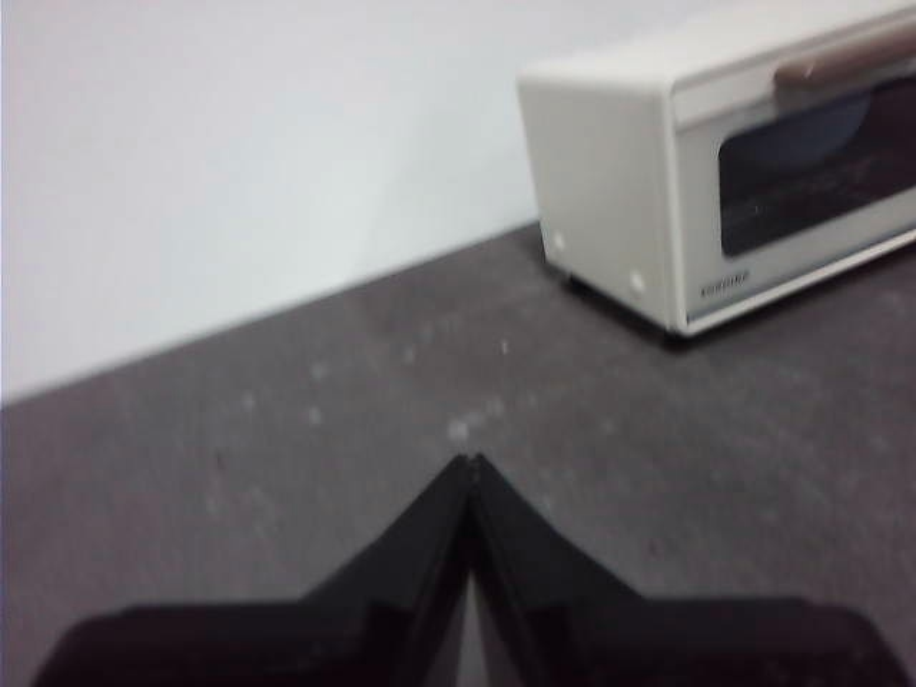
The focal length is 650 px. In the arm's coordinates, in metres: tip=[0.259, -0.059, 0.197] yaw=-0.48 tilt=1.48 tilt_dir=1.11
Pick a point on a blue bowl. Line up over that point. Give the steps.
Blue bowl: pixel (802, 126)
Where the gripper would land: below the picture
Offset right in the picture ≈ 0.216 m
Offset up in the picture ≈ 0.335 m
Picture right, in the arm's axes = (cos(yaw), sin(yaw)) = (cos(-0.48), sin(-0.48)) = (0.887, -0.462)
Picture up, in the arm's axes = (-sin(yaw), cos(yaw)) = (0.462, 0.887)
Move = offset right * picture right + offset up * picture up = 0.216 * (0.887, -0.462) + 0.335 * (0.462, 0.887) = (0.346, 0.197) m
Target = tip + move = (0.259, -0.059) + (0.346, 0.197) = (0.605, 0.138) m
Distance to move = sqrt(0.346^2 + 0.197^2) = 0.398 m
Already lined up (within 0.02 m)? 0.398 >= 0.02, so no
